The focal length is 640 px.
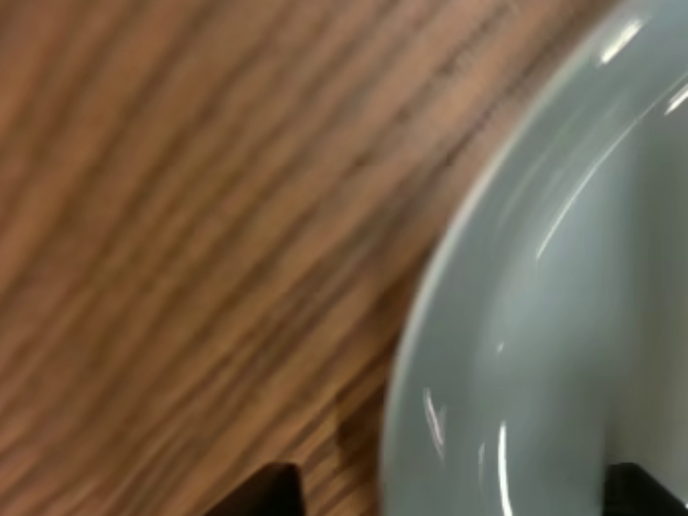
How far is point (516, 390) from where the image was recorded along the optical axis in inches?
3.63

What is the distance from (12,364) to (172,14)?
0.077 meters

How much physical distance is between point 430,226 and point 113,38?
0.056 metres

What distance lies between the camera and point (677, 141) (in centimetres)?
7.5

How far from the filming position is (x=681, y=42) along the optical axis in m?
0.072

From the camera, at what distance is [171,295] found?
115 millimetres

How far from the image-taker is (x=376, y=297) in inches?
3.96

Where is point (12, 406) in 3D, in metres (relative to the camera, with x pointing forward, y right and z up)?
(0.138, -0.065, -0.030)

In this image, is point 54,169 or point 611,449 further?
point 54,169

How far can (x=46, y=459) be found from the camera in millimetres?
139

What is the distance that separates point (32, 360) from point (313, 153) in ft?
0.241

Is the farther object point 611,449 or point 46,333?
point 46,333

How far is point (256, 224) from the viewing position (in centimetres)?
10.5

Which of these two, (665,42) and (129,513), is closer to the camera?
(665,42)

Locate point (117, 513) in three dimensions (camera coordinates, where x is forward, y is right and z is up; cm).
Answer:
(13.7, -4.5, -5.2)

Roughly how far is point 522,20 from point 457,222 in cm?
2.8

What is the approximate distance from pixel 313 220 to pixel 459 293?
26mm

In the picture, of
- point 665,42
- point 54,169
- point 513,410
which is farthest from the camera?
point 54,169

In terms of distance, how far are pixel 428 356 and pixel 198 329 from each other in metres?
0.042

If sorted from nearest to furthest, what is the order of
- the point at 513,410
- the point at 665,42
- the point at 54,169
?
the point at 665,42 < the point at 513,410 < the point at 54,169

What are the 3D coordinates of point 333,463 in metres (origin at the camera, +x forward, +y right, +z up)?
(0.113, -0.002, -0.036)

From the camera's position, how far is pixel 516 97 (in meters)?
0.084

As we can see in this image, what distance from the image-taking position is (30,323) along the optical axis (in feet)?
0.424
